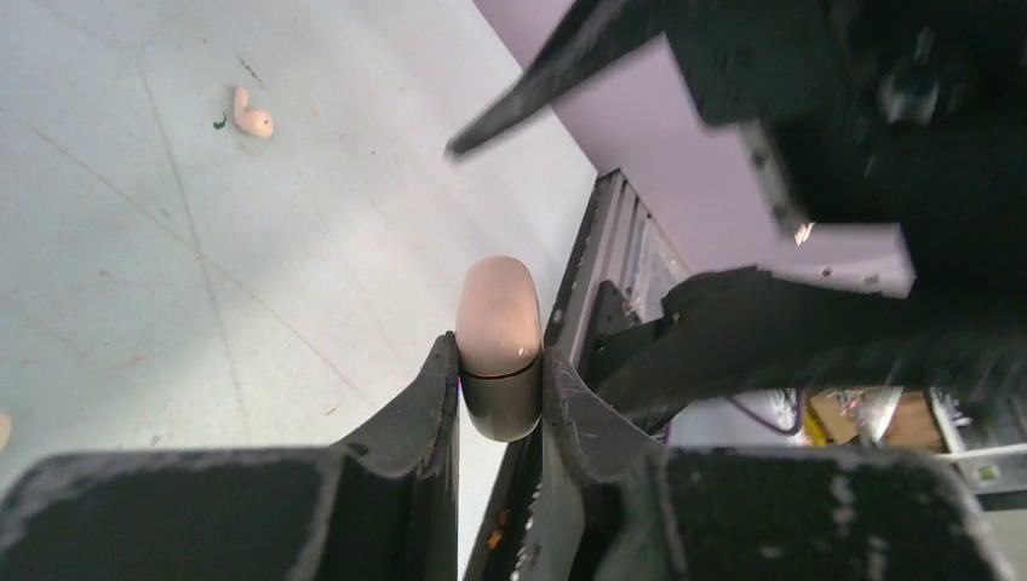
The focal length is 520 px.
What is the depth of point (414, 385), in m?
0.110
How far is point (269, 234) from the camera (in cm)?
26.8
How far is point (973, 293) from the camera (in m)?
0.125
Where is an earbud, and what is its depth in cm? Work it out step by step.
Location: (497, 314)
Edge pixels: (498, 257), (498, 441)
Size in the image = 441 − 257 = 184 px
Actual size ≈ 5.1 cm
Distance from the camera = focal length × actual size / size in the image = 520 × 5.1 / 184 = 14.4 cm
